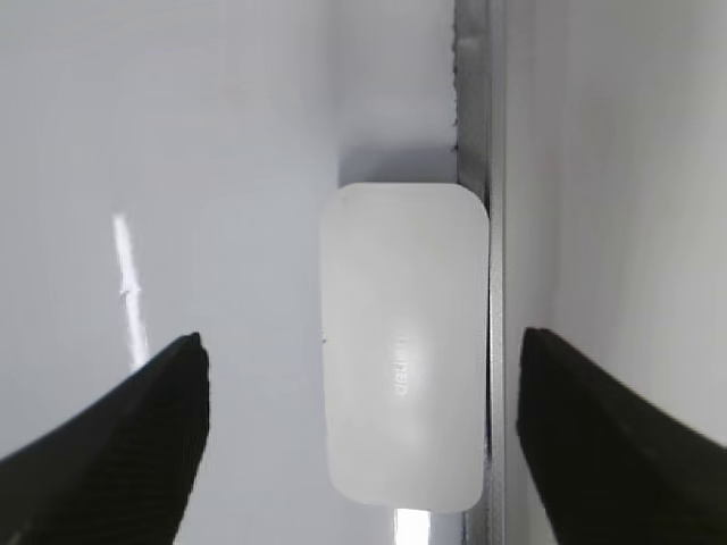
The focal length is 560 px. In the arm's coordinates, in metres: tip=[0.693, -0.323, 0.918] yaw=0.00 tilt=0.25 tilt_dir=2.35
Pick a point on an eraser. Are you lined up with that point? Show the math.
Eraser: at (403, 340)
Where the gripper would land: (399, 260)
Gap right in the picture ≈ 0.002 m
Gap up in the picture ≈ -0.031 m
Picture right, in the arm's axes = (cos(yaw), sin(yaw)) = (cos(0.00), sin(0.00)) = (1.000, 0.000)
Picture up, in the arm's axes = (-sin(yaw), cos(yaw)) = (0.000, 1.000)
Move = gap right * picture right + gap up * picture up = 0.002 * (1.000, 0.000) + (-0.031) * (0.000, 1.000) = (0.002, -0.031) m
New position = tip + move = (0.693, -0.323) + (0.002, -0.031) = (0.695, -0.354) m
Distance to move = sqrt(0.002^2 + (-0.031)^2) = 0.031 m
Lined up (within 0.02 m)? 0.031 >= 0.02, so no
